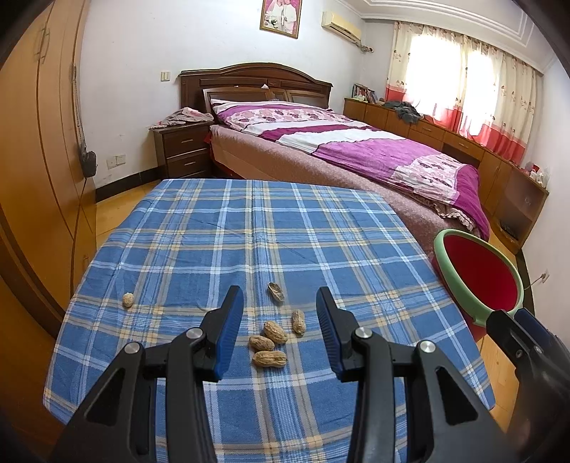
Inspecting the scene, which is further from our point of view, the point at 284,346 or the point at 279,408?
the point at 284,346

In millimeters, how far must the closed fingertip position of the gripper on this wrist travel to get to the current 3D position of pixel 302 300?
136

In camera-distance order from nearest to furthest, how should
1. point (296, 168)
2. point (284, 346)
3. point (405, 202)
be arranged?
1. point (284, 346)
2. point (405, 202)
3. point (296, 168)

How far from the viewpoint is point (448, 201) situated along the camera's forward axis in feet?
2.12

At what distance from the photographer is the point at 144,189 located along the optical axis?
5.310 feet

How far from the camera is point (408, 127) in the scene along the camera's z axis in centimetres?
242.9

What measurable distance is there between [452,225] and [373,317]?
2.149 feet

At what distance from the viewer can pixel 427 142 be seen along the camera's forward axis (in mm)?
2309

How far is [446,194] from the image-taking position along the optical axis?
664 mm

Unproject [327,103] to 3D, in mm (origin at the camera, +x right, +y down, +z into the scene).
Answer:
(629, -1858, 2629)

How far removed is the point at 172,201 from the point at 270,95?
7.042 feet

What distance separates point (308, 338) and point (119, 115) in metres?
2.00

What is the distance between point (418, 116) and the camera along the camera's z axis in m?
2.35

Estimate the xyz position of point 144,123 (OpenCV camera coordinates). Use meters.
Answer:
(-1.170, -0.953, 1.406)

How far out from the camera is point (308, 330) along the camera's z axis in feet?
0.74

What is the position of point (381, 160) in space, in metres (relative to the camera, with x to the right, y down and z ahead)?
(0.445, -0.338, 0.875)

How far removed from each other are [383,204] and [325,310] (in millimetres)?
462

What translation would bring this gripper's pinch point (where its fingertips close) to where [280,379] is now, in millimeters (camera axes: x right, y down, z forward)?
(-2, 103, 47)

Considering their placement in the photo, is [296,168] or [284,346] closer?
[284,346]

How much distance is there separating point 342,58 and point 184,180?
342.4 centimetres

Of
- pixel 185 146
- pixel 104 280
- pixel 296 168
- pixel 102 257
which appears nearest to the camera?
pixel 104 280

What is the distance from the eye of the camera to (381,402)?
4.3 cm

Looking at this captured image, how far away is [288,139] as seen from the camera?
1199 millimetres

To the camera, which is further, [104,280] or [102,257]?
[102,257]

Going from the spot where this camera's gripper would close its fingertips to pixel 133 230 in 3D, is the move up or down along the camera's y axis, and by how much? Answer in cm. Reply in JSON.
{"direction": "up", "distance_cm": 4.5}

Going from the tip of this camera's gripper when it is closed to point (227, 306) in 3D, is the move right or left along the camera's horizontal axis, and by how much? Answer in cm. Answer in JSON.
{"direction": "left", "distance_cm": 2.6}

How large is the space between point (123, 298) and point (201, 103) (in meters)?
2.00
